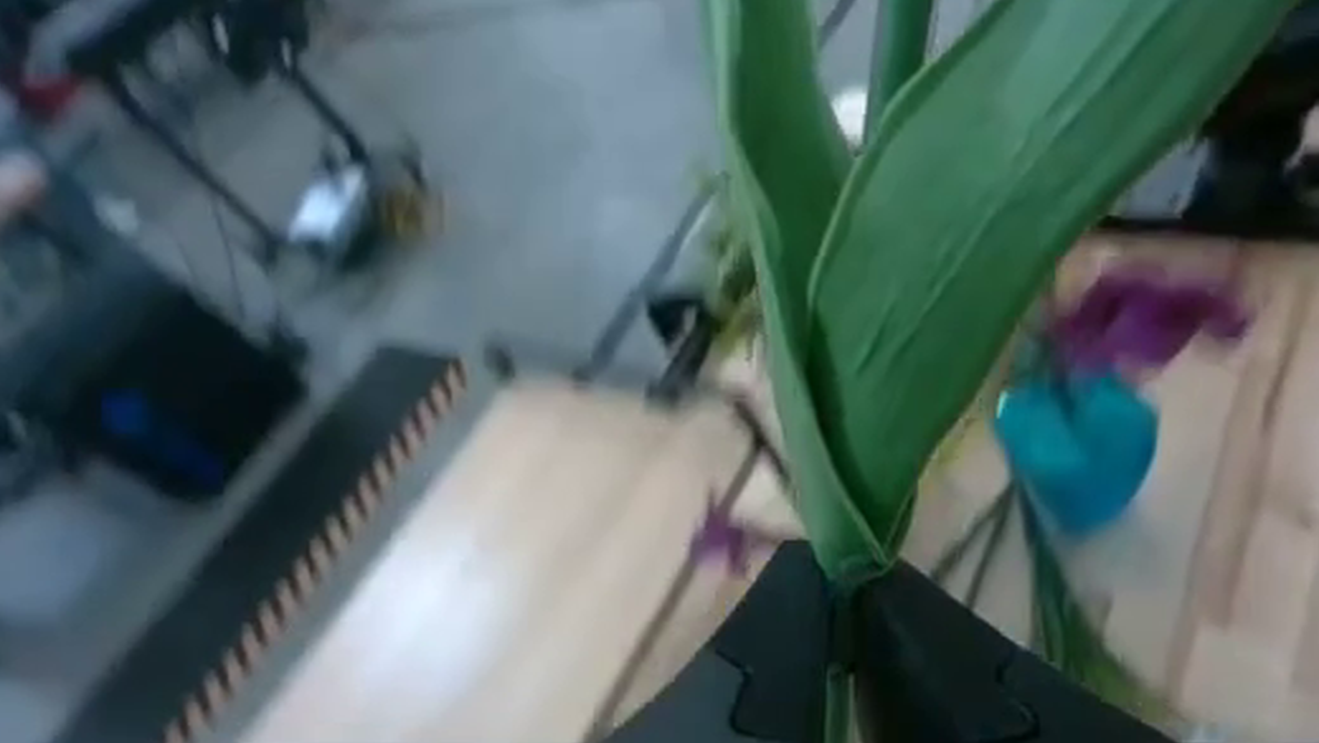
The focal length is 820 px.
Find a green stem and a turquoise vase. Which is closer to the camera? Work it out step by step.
Green stem: at (904, 13), depth ≈ 9.6 cm
Turquoise vase: at (1074, 429), depth ≈ 42.2 cm
Comparison: 9.6 < 42.2
Closer to the camera: green stem
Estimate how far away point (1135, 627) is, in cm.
44.3
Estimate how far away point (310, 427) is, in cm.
244.3
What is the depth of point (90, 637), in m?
2.24
